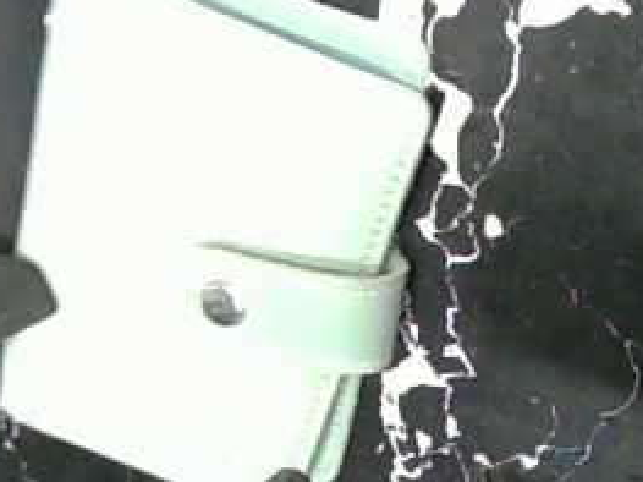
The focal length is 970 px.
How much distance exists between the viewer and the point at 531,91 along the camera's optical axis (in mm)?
173

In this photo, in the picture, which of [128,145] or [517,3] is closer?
[517,3]

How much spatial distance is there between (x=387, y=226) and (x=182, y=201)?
0.134ft

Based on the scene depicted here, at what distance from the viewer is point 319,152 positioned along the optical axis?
0.600 feet

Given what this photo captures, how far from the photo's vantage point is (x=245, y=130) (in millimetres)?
185

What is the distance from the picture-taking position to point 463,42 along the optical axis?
17.7 centimetres

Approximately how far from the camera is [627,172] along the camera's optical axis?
0.552 feet

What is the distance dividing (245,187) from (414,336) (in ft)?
0.152

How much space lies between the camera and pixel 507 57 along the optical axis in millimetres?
173

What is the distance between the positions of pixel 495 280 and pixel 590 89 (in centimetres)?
4.2

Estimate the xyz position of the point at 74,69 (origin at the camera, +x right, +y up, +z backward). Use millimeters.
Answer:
(-46, 32, -195)

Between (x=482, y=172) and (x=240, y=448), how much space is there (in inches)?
3.29

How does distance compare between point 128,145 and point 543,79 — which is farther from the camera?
point 128,145

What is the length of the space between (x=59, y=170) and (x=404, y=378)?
8.2 centimetres

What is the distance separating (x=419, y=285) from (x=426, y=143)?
0.096 feet

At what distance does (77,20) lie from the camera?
191mm

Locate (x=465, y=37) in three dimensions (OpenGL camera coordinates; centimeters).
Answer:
(2.6, 3.6, -17.6)

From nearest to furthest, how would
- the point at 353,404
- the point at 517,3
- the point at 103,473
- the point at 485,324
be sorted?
the point at 517,3, the point at 485,324, the point at 353,404, the point at 103,473

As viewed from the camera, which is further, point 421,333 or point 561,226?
point 421,333

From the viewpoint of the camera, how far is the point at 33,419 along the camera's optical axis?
0.231 m

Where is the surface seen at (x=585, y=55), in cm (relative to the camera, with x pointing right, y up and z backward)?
(4.5, 3.2, -16.6)

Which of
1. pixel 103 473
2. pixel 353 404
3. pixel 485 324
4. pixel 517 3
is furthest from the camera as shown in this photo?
pixel 103 473

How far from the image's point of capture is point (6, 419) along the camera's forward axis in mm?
278
